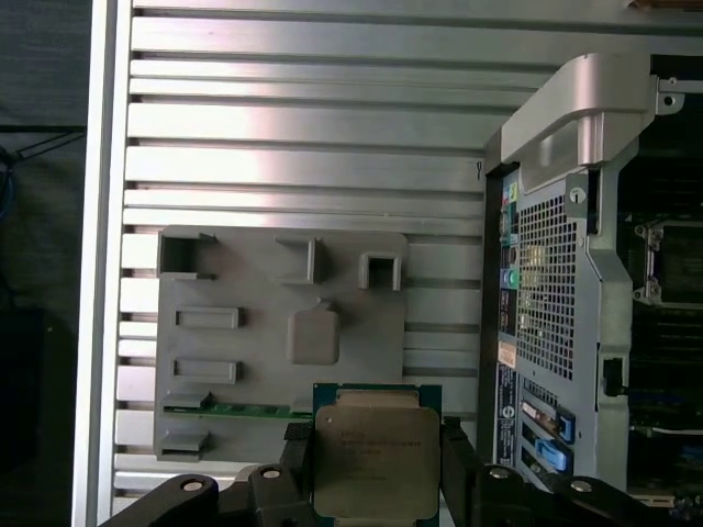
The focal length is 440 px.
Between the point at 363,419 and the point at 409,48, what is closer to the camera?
the point at 363,419

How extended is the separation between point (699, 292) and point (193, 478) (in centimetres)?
43.0

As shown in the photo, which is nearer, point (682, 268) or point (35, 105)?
point (682, 268)

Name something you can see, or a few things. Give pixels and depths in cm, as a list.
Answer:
- cpu (375, 459): 14.7 cm
- grey fixture plate (276, 331): 38.5 cm

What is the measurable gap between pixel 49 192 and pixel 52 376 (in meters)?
0.529

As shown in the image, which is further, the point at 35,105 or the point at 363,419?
the point at 35,105

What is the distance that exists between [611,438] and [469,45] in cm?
34.0

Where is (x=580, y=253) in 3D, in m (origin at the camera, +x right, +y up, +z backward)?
(0.129, 0.008, -0.242)

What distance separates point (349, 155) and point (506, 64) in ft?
0.546

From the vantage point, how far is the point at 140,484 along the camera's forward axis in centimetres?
38.9

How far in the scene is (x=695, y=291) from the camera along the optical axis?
0.369m

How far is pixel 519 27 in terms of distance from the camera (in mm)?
396

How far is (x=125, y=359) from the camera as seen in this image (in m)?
0.395

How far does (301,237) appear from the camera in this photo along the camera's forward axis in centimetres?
34.9

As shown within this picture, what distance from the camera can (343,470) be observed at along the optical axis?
14.7 centimetres

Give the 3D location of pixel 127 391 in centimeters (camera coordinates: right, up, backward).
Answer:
(-20.0, -11.2, -39.1)

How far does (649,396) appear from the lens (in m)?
0.361

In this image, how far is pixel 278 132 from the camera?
0.395 meters
